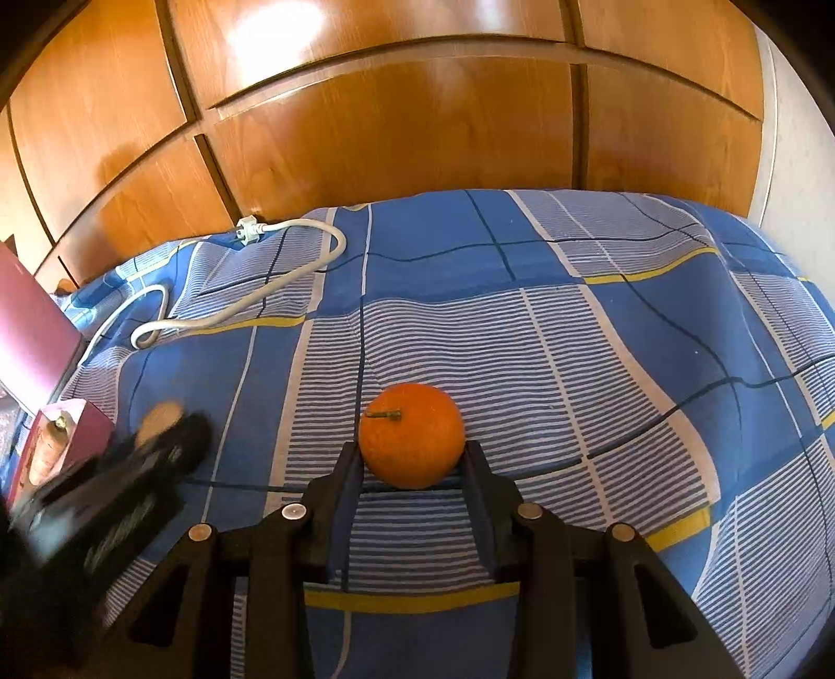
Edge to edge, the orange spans 38 mm.
